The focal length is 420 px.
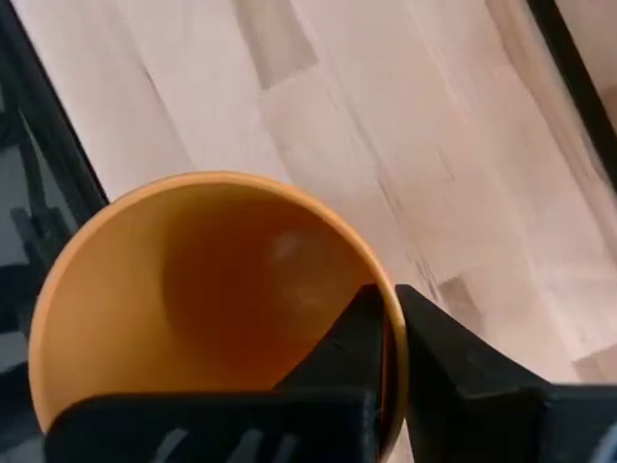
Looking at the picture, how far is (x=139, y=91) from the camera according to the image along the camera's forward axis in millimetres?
234

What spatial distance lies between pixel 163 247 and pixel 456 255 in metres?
0.139

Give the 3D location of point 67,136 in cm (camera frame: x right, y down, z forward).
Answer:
(-13.1, -5.2, 24.1)

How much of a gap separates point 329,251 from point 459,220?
8.9 centimetres

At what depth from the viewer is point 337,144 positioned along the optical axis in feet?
0.690

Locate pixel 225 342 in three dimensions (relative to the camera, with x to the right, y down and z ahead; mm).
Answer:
(-27, 37, 141)

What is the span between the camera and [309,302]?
0.146 meters

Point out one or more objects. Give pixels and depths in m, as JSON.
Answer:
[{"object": "orange cup", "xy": [203, 296], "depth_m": 0.138}]

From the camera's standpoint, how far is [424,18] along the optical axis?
7.67 inches

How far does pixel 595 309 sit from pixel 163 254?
0.194 meters

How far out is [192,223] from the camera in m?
0.115

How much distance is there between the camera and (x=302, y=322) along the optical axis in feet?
0.485

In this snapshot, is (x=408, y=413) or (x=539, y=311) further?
(x=539, y=311)

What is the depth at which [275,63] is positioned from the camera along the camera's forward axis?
0.212 meters

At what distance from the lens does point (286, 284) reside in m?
0.147

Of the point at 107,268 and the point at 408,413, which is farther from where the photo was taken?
the point at 107,268

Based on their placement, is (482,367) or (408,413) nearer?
(482,367)

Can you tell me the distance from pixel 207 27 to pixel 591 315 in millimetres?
241
